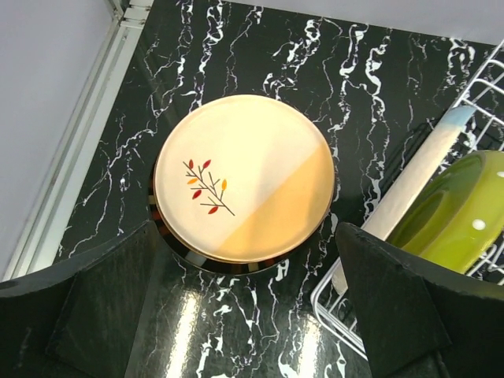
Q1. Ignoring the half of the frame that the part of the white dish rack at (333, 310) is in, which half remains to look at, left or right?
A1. Left

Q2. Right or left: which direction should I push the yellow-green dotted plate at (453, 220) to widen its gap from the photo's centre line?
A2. Right

